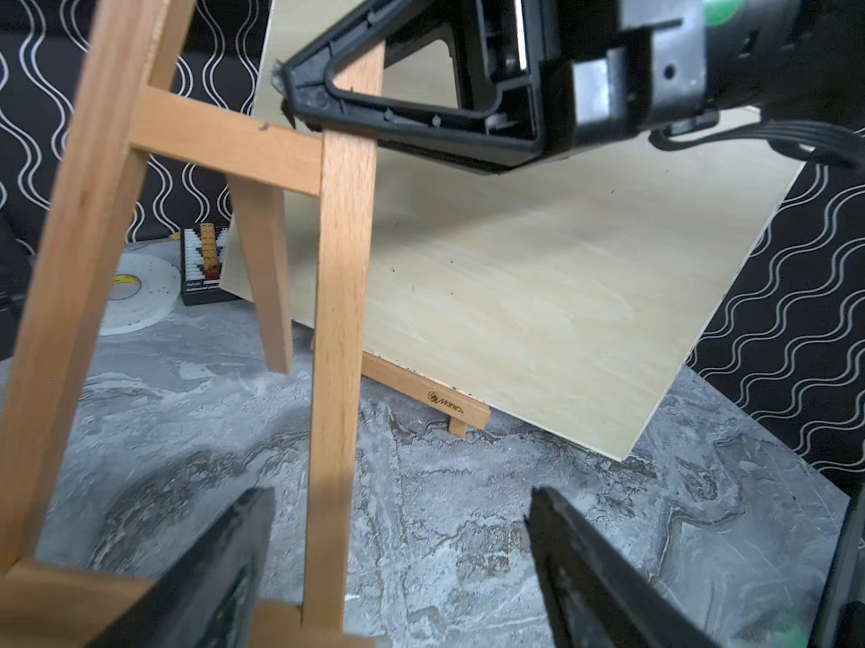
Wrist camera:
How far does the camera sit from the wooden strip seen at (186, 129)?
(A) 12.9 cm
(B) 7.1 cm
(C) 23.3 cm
(A) 12.9 cm
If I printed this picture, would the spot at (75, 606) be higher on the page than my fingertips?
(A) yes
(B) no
(B) no
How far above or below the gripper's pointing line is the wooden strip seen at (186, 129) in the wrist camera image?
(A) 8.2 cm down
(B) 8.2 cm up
(B) 8.2 cm up
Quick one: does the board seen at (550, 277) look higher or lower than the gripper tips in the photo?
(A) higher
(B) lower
(A) higher
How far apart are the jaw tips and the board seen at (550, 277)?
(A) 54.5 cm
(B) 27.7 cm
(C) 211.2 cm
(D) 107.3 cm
(B) 27.7 cm
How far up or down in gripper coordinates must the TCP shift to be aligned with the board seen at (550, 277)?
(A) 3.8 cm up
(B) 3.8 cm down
(B) 3.8 cm down
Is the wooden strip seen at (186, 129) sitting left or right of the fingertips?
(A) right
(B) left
(B) left
